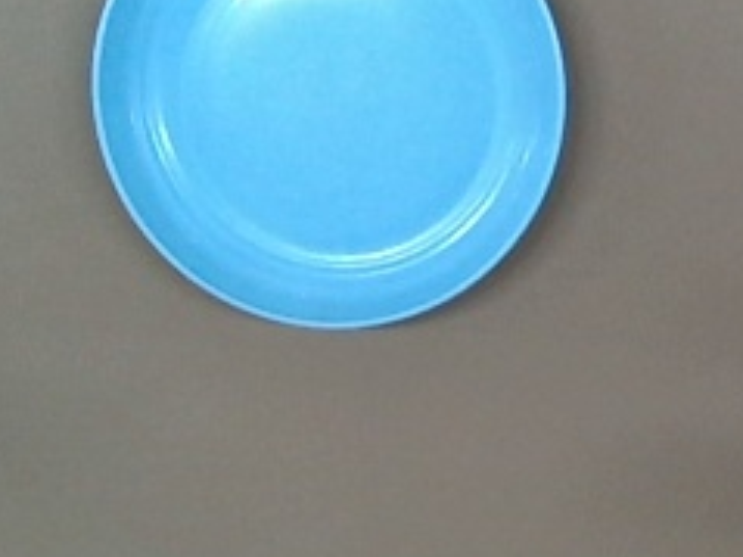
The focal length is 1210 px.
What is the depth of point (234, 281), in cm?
52.7
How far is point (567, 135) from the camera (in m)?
0.531
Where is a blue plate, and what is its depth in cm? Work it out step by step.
Pixel: (327, 85)
Edges: (91, 91), (570, 91)
Apparent size = 570 - 91 = 479 px
Real size ≈ 20.2 cm
Depth = focal length * real size / apparent size = 1210 * 20.2 / 479 = 51.0 cm
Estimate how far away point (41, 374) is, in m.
0.553
